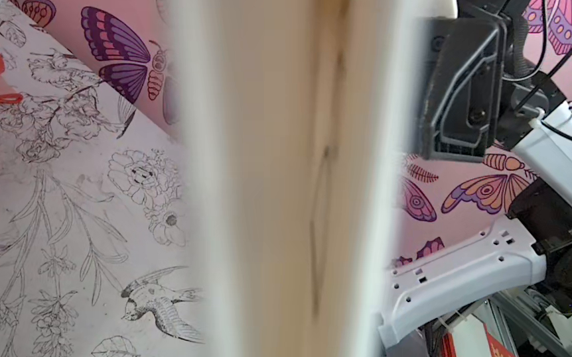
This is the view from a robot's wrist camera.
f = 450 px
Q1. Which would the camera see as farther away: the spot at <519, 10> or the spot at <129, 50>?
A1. The spot at <129, 50>.

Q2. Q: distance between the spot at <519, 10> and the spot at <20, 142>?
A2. Roughly 568 millimeters.

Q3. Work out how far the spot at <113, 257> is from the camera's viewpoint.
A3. Roughly 541 millimeters.

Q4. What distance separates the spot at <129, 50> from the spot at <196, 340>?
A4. Roughly 486 millimeters.

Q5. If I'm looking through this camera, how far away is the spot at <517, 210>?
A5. Roughly 524 millimeters.

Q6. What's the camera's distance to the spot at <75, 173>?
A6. Roughly 588 millimeters.

